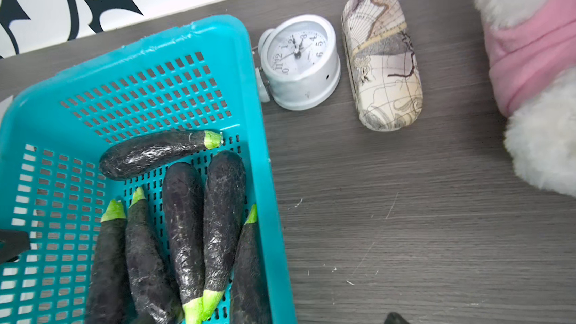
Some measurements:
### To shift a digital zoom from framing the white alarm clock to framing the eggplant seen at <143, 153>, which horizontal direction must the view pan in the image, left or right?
Left

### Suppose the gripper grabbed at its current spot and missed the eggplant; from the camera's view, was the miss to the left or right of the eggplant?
Right

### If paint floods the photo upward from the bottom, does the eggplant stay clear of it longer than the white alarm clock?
No

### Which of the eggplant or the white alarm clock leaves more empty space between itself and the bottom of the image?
The white alarm clock

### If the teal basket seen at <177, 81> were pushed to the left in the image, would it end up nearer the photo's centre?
No

